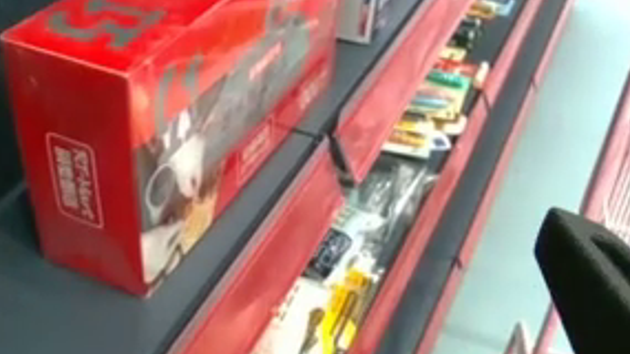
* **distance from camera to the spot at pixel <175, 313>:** 34 cm
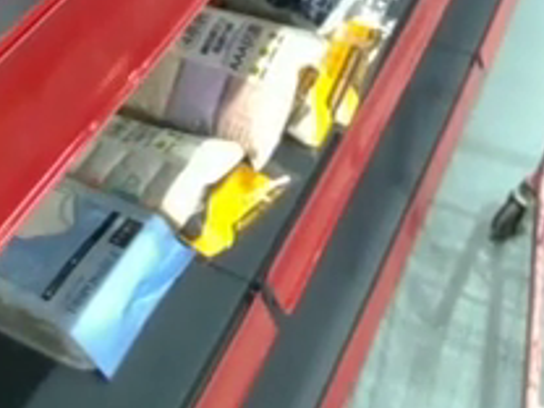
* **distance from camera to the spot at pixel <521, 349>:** 129 cm
